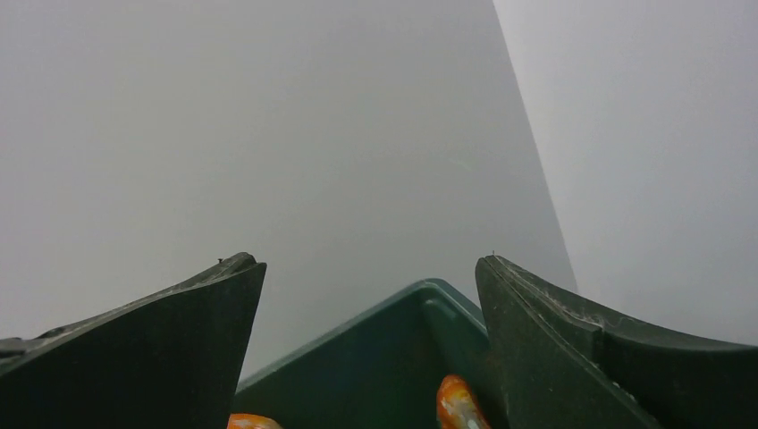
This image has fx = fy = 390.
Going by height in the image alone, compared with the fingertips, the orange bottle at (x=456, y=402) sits lower.
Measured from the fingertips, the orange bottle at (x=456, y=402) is 218 millimetres away.
